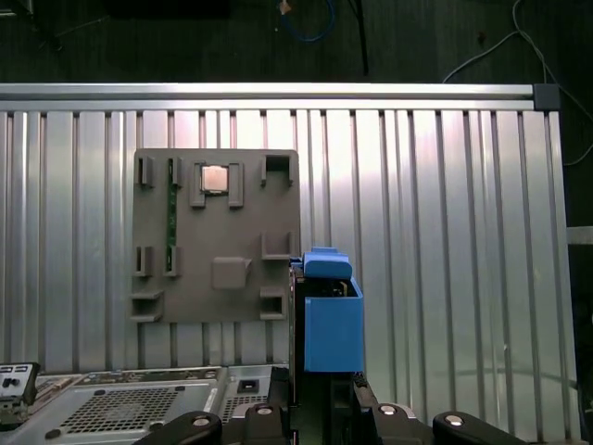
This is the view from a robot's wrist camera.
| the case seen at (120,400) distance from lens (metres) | 0.354 |
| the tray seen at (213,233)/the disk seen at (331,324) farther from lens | tray |
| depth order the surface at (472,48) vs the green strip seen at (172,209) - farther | surface at (472,48) |
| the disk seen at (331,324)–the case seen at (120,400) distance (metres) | 0.329 |
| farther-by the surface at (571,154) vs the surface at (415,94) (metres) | 0.900 |
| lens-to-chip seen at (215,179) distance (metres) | 0.452 |
